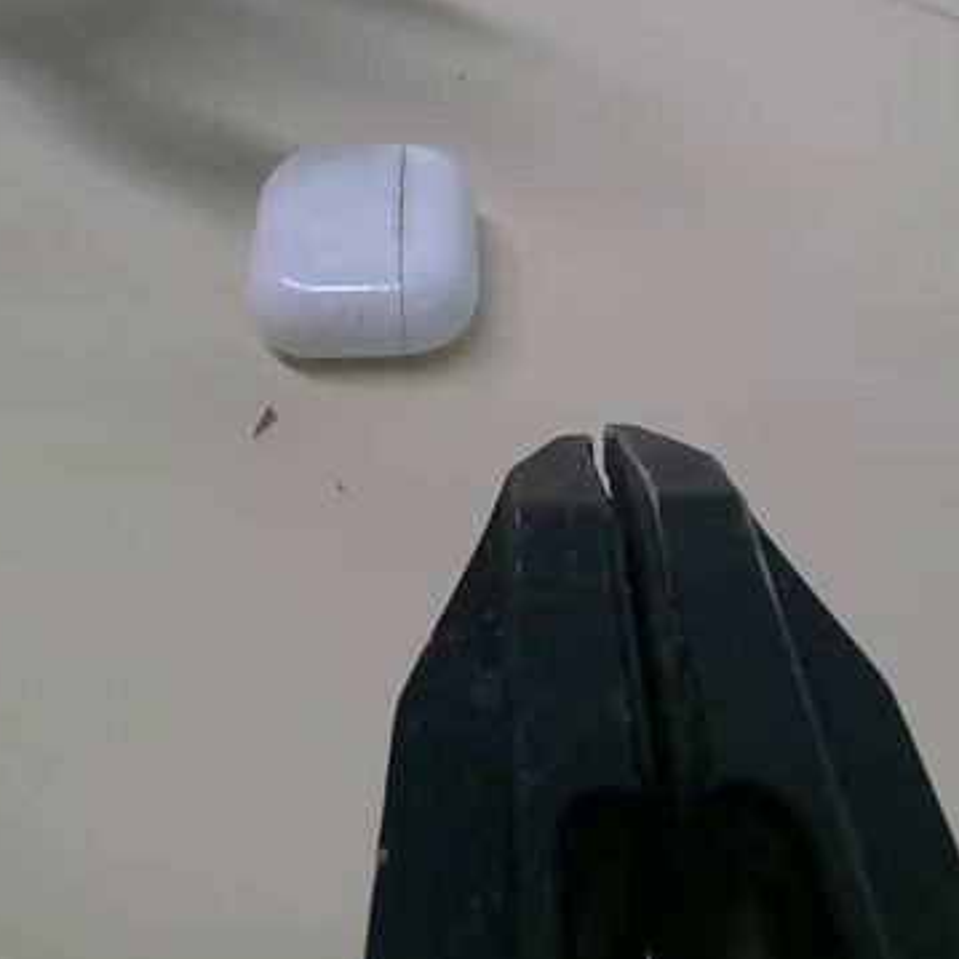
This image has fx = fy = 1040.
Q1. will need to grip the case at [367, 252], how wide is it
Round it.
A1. 4 centimetres

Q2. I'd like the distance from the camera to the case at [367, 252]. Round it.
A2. Its depth is about 19 centimetres.

